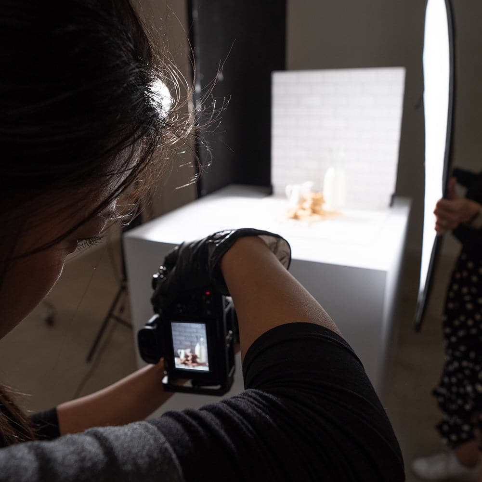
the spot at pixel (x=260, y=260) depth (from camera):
4.7ft
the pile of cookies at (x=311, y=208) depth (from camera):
8.4ft
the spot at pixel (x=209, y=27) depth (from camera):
9.3ft
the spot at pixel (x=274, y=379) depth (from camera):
4.0ft
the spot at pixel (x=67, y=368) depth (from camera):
10.8ft
